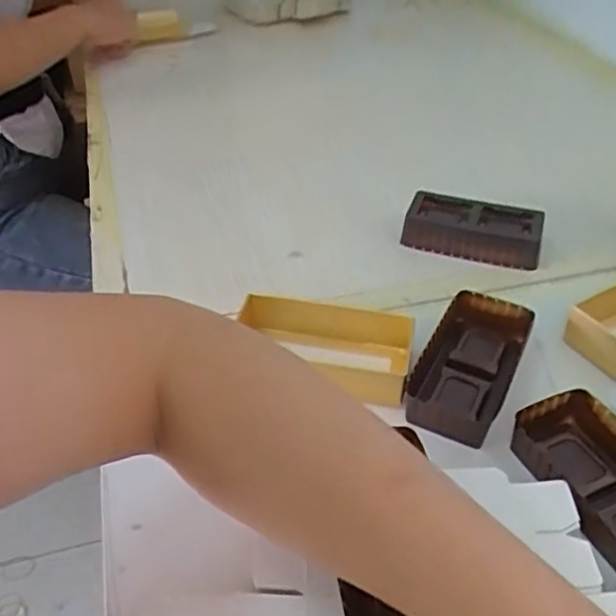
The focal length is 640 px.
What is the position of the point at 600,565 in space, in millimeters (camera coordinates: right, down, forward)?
(136, 120, 300)

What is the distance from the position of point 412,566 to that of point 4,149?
0.869 m

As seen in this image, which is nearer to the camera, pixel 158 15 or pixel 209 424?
pixel 209 424

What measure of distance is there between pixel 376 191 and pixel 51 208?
1.948 feet

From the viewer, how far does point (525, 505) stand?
328mm

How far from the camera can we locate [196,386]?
0.818 feet

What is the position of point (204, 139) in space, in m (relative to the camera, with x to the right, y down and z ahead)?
(-0.176, -0.286, 1.094)

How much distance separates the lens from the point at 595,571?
29.7 cm

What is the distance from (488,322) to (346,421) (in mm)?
241

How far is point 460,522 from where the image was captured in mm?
223

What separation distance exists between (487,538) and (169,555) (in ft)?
0.561

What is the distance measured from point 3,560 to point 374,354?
918 mm

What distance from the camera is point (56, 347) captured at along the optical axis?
0.240 metres

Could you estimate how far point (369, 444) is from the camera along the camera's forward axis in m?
0.240

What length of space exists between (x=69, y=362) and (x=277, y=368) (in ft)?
0.255

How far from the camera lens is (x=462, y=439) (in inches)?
14.92

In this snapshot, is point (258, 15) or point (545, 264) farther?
point (258, 15)

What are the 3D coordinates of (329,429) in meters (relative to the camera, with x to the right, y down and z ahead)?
(0.008, 0.046, 0.244)

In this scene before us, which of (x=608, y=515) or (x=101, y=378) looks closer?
(x=101, y=378)

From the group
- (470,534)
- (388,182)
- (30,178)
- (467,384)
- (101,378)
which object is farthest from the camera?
(388,182)

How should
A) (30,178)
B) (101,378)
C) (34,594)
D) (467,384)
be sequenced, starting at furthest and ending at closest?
(34,594) > (30,178) > (467,384) > (101,378)

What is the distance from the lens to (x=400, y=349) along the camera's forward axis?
17.34 inches

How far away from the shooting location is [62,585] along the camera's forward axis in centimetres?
105.5
